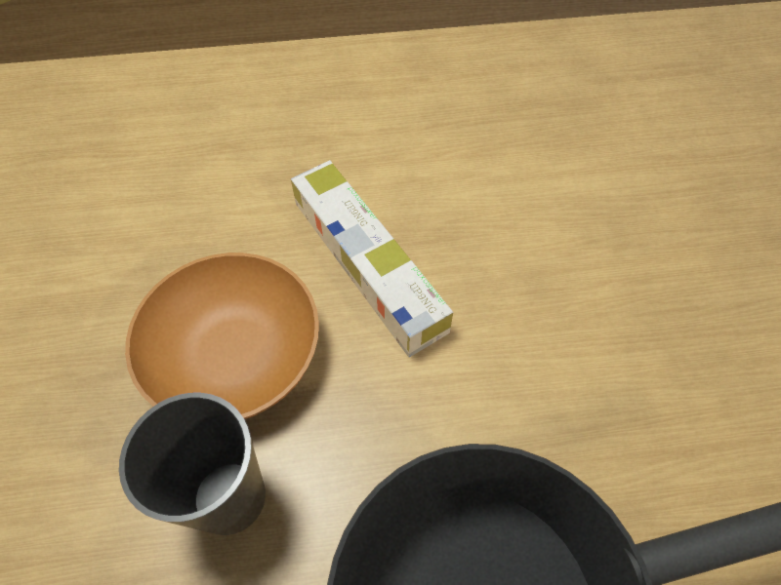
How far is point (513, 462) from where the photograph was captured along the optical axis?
0.364 metres

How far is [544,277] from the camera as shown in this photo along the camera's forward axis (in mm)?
524

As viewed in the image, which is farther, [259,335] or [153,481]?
[259,335]

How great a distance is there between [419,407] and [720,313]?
0.869ft

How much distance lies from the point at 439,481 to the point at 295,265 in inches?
8.97

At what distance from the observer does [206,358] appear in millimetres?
481

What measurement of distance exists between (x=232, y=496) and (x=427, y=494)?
145mm

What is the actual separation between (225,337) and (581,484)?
11.46 inches

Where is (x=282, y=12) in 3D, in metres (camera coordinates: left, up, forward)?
(0.378, 0.983, 2.137)

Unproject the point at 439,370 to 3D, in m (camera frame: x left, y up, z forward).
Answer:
(-0.039, -0.062, 0.480)

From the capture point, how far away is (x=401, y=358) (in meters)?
0.485

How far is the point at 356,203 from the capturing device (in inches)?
20.47

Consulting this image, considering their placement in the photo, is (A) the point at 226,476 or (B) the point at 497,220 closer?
(A) the point at 226,476

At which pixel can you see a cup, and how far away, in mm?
(193, 465), 414 mm

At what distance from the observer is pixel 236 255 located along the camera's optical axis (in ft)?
1.606

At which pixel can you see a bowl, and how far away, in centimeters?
(224, 332), 49.3 centimeters

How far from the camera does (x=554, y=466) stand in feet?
1.137

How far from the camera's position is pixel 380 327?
1.640 ft

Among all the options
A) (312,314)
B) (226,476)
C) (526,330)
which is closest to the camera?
(226,476)
